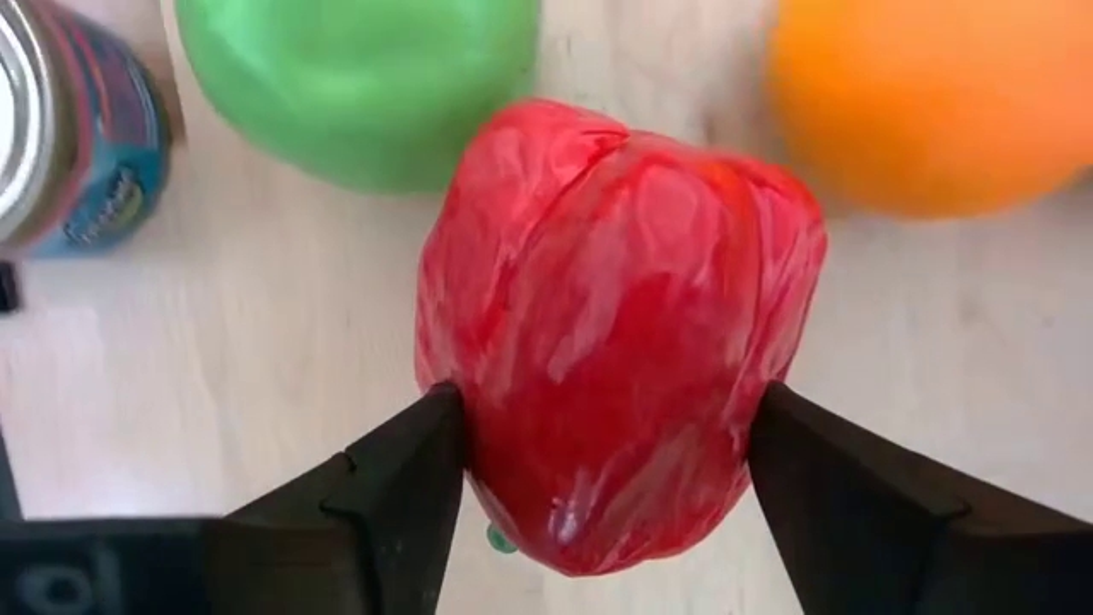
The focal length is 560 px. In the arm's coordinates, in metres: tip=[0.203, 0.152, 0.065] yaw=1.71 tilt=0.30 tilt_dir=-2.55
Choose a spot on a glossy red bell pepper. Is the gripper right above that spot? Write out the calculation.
Glossy red bell pepper: pixel (617, 325)
Spot straight below the gripper: (603, 405)
Error right in the picture ≈ 0.003 m
Error up in the picture ≈ 0.019 m
Picture right, in the arm's axes = (cos(yaw), sin(yaw)) = (cos(1.71), sin(1.71)) = (-0.139, 0.990)
Picture up, in the arm's axes = (-sin(yaw), cos(yaw)) = (-0.990, -0.139)
Move = error right × picture right + error up × picture up = 0.003 × (-0.139, 0.990) + 0.019 × (-0.990, -0.139) = (-0.019, 0.000) m
Goal = tip + move = (0.203, 0.152) + (-0.019, 0.000) = (0.184, 0.152) m
Distance to move = √((-0.019)² + 0.000²) = 0.019 m
Lined up (within 0.02 m)? 0.019 < 0.02, so yes
